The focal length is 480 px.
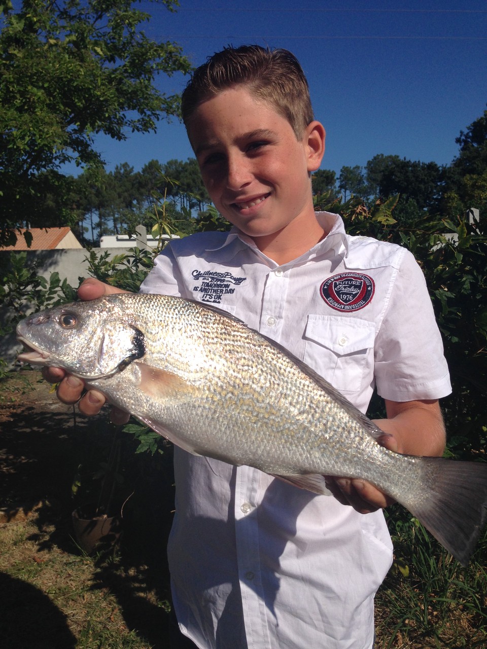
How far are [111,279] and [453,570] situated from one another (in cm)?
341

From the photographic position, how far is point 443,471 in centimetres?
162

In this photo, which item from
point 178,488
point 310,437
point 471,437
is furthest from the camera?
point 471,437

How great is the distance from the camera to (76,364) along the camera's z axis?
1.82 m

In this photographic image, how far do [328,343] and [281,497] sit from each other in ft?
1.95

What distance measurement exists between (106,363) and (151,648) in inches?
106

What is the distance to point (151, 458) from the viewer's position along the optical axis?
414cm

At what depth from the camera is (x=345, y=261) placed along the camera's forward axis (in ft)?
6.36

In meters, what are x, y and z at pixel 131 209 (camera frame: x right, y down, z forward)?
(-17.98, -18.47, 77.25)

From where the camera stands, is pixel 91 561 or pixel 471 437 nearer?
pixel 471 437

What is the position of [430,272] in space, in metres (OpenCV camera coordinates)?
(1.29, -0.36, 3.32)

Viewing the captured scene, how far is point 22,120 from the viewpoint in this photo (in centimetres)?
665

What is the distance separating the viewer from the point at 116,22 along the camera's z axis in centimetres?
904

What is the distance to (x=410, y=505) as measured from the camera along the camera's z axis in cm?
162

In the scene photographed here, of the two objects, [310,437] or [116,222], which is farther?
[116,222]

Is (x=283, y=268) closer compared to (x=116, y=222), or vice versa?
(x=283, y=268)

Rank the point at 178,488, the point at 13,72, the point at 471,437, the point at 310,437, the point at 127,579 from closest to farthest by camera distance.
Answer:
the point at 310,437 < the point at 178,488 < the point at 471,437 < the point at 127,579 < the point at 13,72

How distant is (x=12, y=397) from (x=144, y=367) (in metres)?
7.79

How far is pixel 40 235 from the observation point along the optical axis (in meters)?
45.8

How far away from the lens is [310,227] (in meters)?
2.08

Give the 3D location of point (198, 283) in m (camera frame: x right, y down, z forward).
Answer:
(-0.20, -0.18, 2.08)

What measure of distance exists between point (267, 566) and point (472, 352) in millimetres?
2107

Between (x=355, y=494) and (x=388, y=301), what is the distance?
0.71 meters
